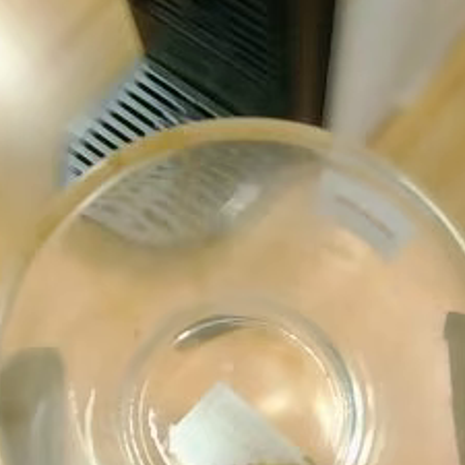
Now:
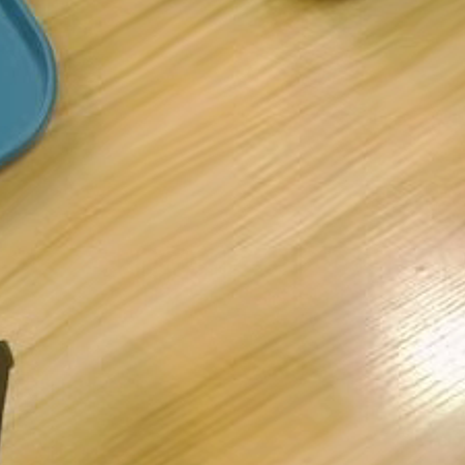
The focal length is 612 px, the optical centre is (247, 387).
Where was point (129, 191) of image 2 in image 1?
out of view
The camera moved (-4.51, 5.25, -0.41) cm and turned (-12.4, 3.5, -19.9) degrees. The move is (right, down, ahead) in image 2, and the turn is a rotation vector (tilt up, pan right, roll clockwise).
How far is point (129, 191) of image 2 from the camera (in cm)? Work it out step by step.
Match in image 1: out of view, so can't triangulate
Estimated depth: about 24.4 cm
